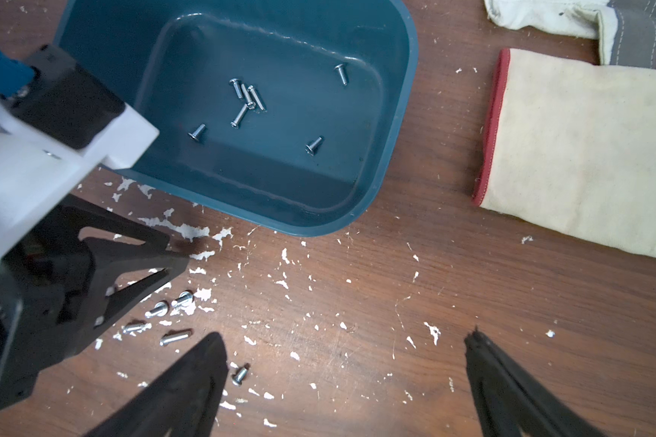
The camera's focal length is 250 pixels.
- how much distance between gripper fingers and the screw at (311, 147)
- 6.4 in
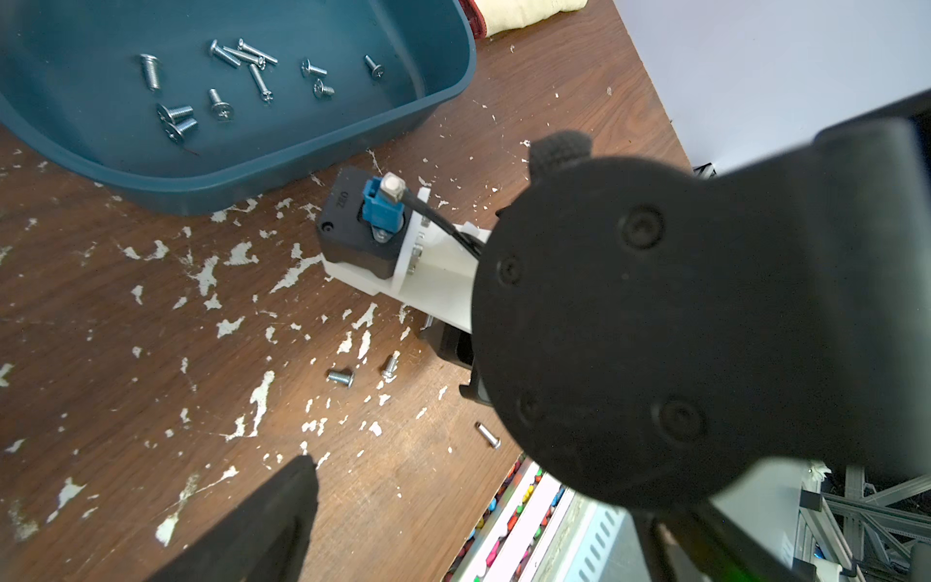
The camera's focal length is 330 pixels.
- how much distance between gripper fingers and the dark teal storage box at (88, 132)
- 9.7 in
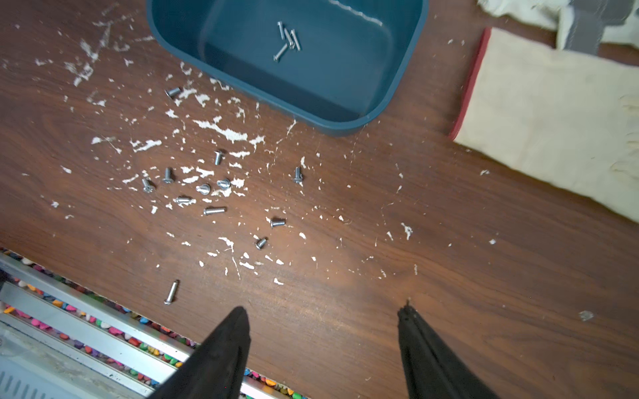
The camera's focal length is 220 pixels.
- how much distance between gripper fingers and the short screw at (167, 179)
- 9.7 in
